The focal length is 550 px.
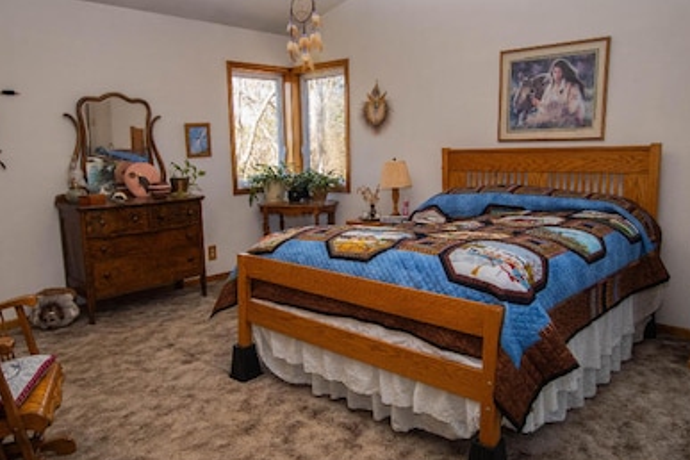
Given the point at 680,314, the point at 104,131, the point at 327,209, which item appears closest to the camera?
the point at 680,314

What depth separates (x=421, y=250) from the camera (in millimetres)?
2574

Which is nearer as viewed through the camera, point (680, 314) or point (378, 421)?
point (378, 421)

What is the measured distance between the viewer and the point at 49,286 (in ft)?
14.0

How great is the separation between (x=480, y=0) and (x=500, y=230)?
222cm

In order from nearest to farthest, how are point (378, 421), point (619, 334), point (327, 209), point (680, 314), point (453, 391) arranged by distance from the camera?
point (453, 391), point (378, 421), point (619, 334), point (680, 314), point (327, 209)

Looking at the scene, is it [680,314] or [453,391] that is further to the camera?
[680,314]

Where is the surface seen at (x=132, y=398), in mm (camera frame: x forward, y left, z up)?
(2923, 1152, -915)

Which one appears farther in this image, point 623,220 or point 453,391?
point 623,220

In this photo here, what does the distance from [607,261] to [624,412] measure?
30.2 inches

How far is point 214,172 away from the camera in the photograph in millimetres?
5313

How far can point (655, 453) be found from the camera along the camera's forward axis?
2.37 m

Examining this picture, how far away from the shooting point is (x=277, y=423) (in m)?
2.64

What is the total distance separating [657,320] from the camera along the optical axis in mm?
3858

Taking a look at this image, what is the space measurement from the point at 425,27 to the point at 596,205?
7.17 feet

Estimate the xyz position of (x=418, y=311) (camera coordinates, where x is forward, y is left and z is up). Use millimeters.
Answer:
(2321, -307, -344)

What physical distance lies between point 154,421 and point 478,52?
11.8ft

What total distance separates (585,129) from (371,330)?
2491mm

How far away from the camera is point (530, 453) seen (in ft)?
7.80

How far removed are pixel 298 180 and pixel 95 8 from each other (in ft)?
7.44

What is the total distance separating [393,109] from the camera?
5.09 m

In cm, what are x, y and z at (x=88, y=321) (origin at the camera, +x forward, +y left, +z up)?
(418, 200, -71)

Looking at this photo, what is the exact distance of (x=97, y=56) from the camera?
4.40 metres
